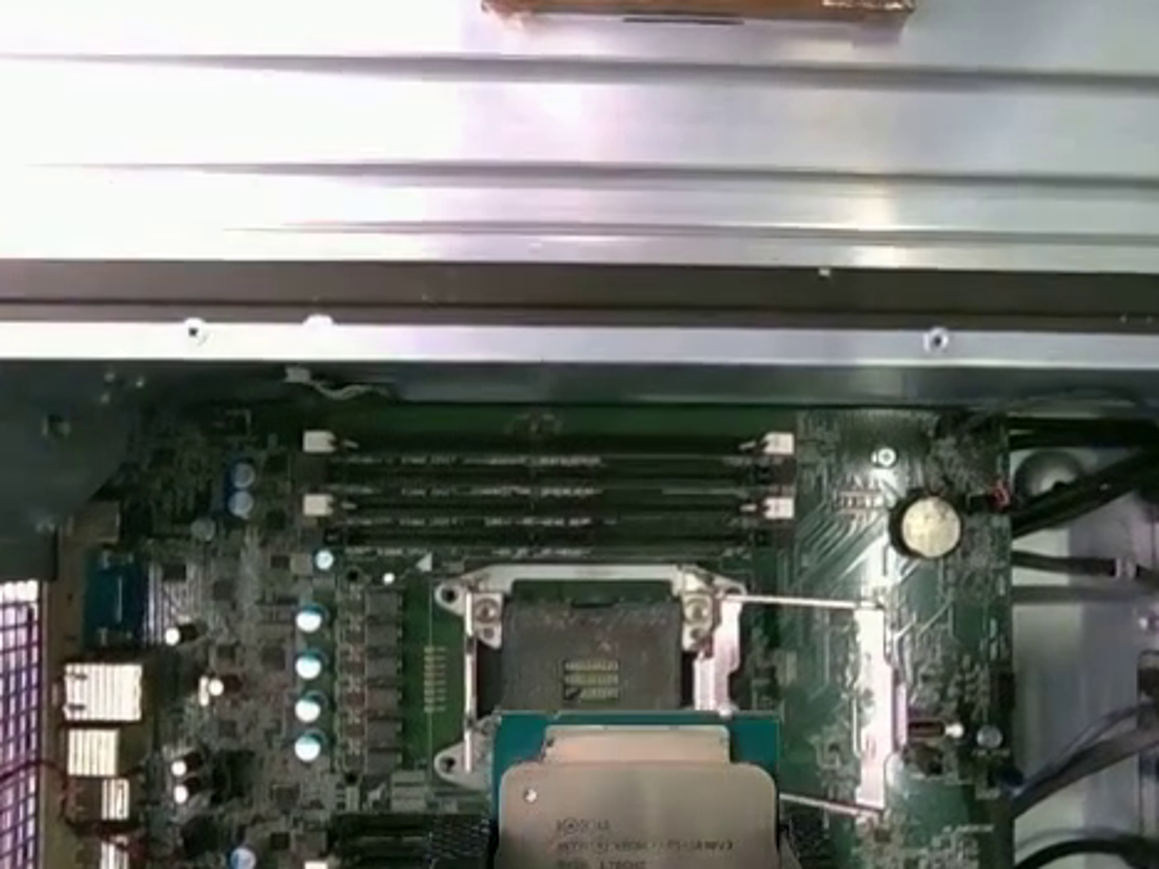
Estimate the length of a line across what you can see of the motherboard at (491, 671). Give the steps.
Real size ≈ 30.3 cm
Edge pixels: (63, 673), (1008, 670)
Apparent size = √((1008 - 63)² + (673 - 670)²) = 945 px
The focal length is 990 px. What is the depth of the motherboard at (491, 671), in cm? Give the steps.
Distance from the camera = focal length × real size / apparent size = 990 × 30.3 / 945 = 31.7 cm
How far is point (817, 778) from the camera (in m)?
0.329
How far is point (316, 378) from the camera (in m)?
0.287
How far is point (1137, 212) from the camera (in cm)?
36.6
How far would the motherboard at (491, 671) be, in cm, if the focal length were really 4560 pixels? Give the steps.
Distance from the camera = focal length × real size / apparent size = 4560 × 30.3 / 945 = 146.2 cm
